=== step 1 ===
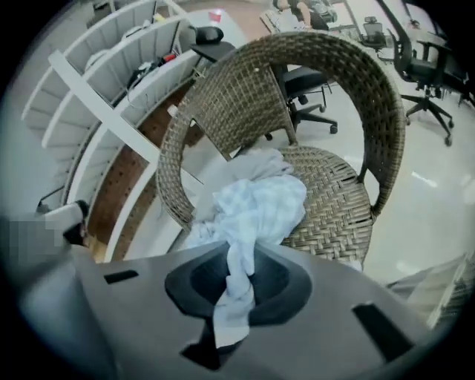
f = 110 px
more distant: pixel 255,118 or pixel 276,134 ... pixel 276,134
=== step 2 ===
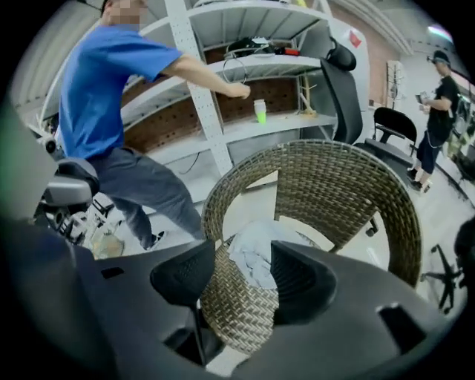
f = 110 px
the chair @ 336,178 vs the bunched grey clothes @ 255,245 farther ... bunched grey clothes
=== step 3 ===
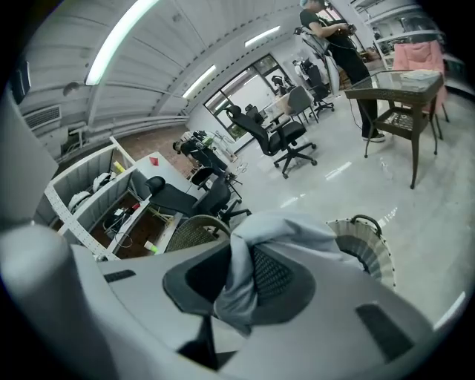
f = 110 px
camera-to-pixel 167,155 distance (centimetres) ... 248.9
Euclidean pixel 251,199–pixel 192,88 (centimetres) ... 322.2
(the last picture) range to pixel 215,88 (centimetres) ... 342.7
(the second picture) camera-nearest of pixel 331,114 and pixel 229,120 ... pixel 331,114
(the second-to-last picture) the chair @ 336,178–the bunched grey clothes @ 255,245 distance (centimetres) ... 28.7
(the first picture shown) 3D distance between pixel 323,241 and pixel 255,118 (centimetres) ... 33.9
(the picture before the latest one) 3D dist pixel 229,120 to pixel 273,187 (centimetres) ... 88.7
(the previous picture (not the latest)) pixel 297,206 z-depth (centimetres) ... 32.5
